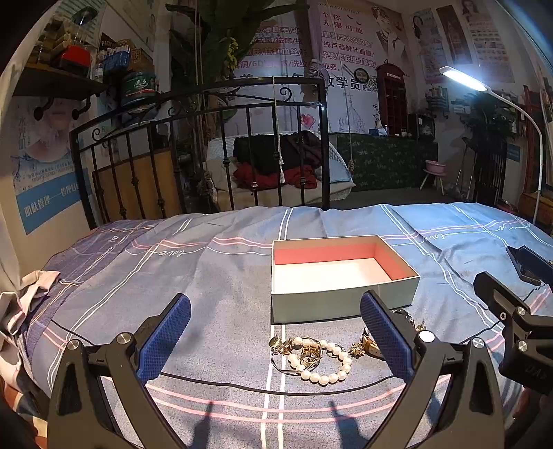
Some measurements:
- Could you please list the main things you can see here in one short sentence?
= I can see an open box, some jewelry, a striped sheet, a black metal bed frame, a lit lamp and posters on the wall.
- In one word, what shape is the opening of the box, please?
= Rectangular
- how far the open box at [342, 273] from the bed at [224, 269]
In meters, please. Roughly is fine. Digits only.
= 0.21
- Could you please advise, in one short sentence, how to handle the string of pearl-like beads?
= Lift it gently and avoid pulling on it, so that the string doesn't snap or tangle with the other pieces.
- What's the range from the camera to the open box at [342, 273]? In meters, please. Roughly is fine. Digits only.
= 0.35
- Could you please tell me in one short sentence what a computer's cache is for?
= A cache keeps frequently used data close at hand so that the computer can get to it faster.
